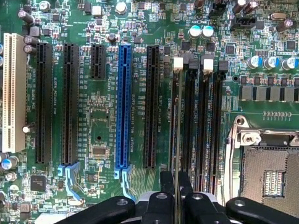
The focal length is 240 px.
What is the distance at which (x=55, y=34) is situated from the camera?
0.187m

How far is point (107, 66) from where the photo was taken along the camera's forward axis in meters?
0.187

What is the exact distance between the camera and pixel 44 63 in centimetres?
18.0

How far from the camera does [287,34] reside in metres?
0.180

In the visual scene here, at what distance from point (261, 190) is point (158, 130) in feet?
0.303

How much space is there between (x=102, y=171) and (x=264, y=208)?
0.124 m

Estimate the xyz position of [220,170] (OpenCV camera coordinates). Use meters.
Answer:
(0.054, 0.045, 0.185)

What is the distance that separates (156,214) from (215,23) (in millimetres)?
147

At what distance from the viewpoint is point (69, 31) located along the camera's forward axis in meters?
0.186

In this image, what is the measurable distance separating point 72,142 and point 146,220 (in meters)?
0.114

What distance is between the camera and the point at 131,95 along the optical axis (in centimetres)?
18.6

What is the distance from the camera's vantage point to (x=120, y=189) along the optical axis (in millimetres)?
190

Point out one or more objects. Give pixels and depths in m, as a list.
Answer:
- socket [276,172]: 0.183 m
- ram [177,132]: 0.177 m

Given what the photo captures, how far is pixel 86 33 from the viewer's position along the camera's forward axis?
18.6 cm

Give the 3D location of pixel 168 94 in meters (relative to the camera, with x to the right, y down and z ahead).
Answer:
(0.014, -0.013, 0.185)
